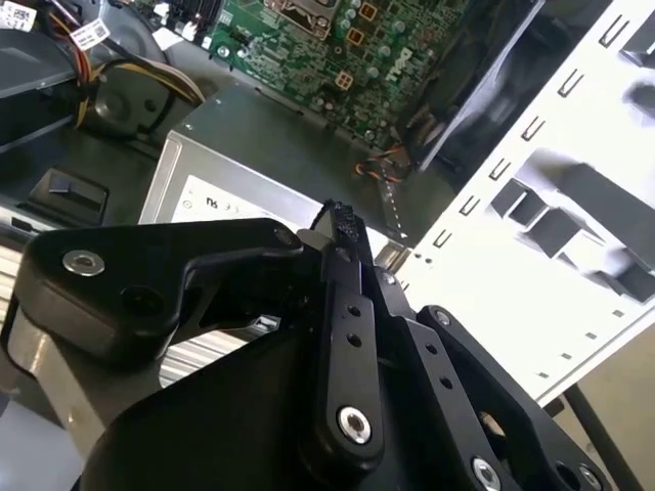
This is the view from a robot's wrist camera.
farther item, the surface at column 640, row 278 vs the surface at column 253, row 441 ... The surface at column 640, row 278
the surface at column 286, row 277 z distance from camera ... 11 cm
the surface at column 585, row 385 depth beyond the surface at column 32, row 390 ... 169 cm
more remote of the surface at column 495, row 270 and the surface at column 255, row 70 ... The surface at column 495, row 270
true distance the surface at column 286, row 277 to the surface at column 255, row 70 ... 26 cm
